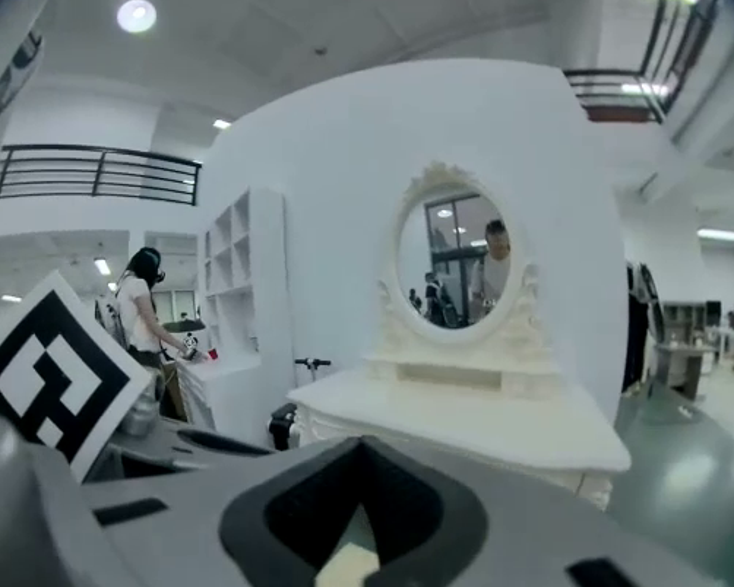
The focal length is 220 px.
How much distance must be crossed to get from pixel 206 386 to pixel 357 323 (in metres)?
0.880

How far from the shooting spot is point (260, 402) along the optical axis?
1.161 meters

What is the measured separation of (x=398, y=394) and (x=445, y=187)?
0.800 m

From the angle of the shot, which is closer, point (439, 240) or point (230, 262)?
point (439, 240)

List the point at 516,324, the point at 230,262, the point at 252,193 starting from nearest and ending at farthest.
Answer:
the point at 516,324
the point at 252,193
the point at 230,262

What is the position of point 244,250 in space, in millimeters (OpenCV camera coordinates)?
(-820, -308, 1399)

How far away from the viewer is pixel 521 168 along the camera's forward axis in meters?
0.657

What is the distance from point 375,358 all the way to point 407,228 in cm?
56.2

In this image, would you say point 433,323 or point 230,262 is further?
point 230,262

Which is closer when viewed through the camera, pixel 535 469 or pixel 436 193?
pixel 535 469

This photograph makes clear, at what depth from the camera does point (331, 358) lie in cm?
115.4

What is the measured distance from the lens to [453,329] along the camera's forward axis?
0.805 meters

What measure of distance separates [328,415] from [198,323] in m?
2.454

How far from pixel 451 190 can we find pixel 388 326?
61.4 centimetres

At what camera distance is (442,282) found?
2.827 feet

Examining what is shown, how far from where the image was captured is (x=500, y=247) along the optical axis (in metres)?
0.724

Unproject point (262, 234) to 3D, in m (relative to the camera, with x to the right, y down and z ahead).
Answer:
(-0.637, -0.376, 1.293)

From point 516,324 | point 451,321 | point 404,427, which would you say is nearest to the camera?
point 404,427

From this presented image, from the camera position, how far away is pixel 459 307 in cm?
81.4

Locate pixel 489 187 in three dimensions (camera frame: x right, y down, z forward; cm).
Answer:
(43.3, -39.1, 72.0)

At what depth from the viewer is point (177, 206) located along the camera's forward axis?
2692mm

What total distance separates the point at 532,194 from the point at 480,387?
0.686 metres

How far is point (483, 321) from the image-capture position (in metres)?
0.725
